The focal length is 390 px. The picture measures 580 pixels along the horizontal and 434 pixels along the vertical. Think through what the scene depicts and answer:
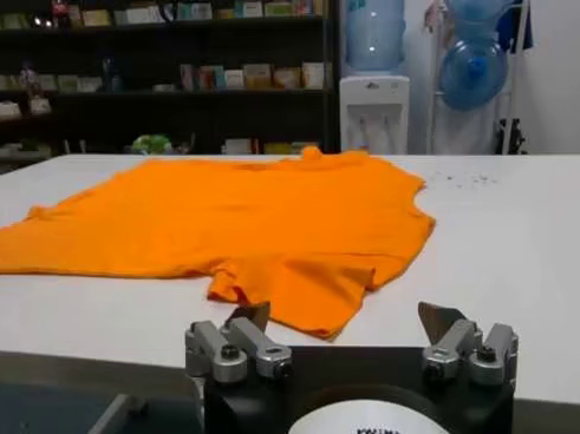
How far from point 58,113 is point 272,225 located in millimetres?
1920

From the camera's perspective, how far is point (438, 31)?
1.540 meters

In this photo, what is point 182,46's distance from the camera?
2.158 metres

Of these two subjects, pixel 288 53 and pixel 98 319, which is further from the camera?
pixel 288 53

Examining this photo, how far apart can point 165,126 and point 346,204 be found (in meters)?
2.033

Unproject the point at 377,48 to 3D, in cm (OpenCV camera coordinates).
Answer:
(38.0, -72.8, 164.4)

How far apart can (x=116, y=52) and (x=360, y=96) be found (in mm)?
1482

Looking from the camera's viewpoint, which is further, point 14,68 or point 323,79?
point 14,68

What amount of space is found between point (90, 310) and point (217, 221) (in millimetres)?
192

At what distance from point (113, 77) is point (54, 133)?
68.6 centimetres

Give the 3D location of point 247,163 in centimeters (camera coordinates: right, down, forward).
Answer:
(-7.9, -10.2, 74.6)

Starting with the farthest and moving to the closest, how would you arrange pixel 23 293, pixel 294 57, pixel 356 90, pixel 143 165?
pixel 294 57, pixel 356 90, pixel 143 165, pixel 23 293

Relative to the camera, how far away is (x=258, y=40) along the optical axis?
6.706 ft

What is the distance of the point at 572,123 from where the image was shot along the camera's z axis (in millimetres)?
1773

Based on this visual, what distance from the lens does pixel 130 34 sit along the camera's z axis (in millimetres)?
2198

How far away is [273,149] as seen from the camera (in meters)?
2.112

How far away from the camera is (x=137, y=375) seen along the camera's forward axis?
0.954 feet

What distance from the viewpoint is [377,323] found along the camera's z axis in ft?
0.990

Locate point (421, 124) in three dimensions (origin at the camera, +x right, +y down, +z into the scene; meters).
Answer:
(0.686, -0.484, 1.963)

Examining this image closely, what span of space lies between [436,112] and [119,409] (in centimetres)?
180.7

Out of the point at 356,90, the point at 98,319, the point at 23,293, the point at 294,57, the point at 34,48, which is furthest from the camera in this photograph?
the point at 34,48

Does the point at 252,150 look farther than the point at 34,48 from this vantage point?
No

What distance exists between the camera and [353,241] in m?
0.427
